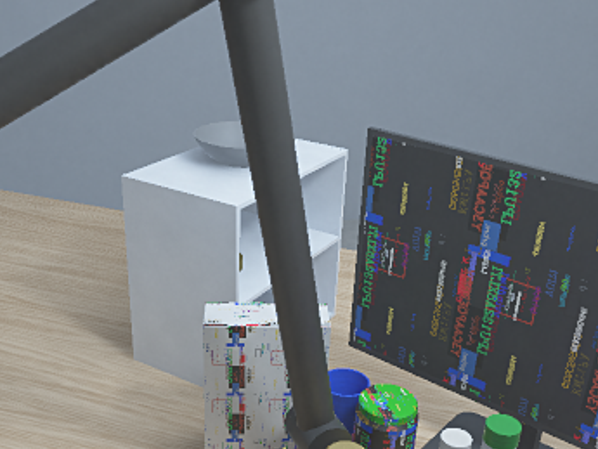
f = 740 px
Measured from the camera, the point at [349, 404] is 39.8 inches away.
From where the picture was taken, the point at [295, 326] is about 31.8 inches away.
A string stretched from the point at [174, 378] to the box @ [247, 382] would measure 10.6 inches.
Of the point at [174, 378] and the box @ [247, 382], the more distant from the viewpoint is the point at [174, 378].
In this photo, of the point at [437, 392] and the point at [351, 260], the more distant one is the point at [351, 260].
